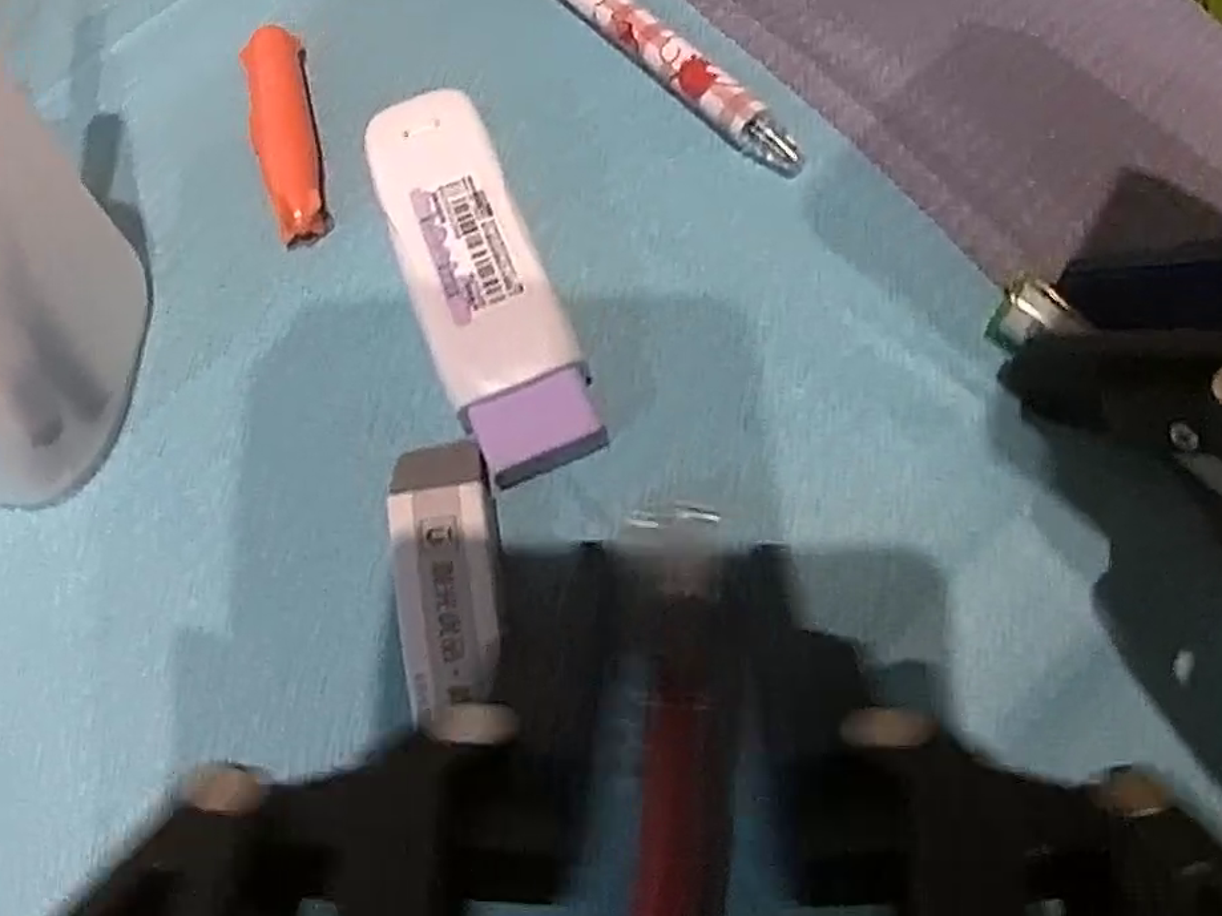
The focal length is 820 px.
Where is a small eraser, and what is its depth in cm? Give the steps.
Position in the image: (540, 424)
Edge pixels: (481, 449), (593, 403)
Span in pixels = √((593 − 481)² + (449 − 403)²) = 121 px
Physical span ≈ 1.9 cm
Depth = focal length × physical span / span in pixels = 820 × 1.9 / 121 = 12.9 cm
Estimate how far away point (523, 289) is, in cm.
13.1
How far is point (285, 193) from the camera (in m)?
0.149
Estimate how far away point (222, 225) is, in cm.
15.6
